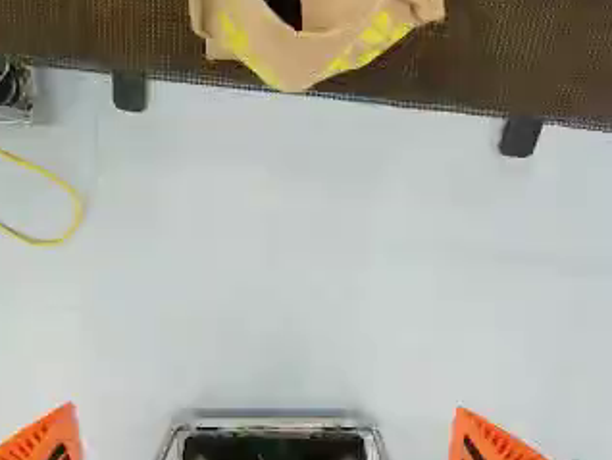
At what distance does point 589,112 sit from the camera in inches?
19.63

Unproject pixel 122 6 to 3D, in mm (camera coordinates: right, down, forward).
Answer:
(-176, -208, 469)

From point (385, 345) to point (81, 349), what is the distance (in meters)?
0.813

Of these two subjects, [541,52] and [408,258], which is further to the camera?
[408,258]

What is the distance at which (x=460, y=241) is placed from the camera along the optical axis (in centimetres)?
117.2

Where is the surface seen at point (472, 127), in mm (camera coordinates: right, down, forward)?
(371, -219, 1137)

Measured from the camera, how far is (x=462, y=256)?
1177 mm

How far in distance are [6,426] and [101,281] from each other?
536mm

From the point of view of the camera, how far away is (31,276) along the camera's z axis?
1125 millimetres

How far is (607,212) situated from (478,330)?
399 millimetres

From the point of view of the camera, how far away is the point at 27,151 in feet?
3.565

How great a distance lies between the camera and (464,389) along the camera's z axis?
121.8cm

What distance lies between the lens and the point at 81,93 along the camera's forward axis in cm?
107.6

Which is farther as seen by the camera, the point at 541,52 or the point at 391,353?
the point at 391,353

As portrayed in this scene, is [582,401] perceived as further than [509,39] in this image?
Yes

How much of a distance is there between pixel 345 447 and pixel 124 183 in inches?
33.88

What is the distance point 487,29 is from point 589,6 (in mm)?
93

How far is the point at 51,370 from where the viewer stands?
3.794 ft

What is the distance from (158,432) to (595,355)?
1193mm

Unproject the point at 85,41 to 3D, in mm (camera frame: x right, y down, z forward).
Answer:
(-216, -180, 472)

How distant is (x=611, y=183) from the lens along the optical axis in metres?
1.171
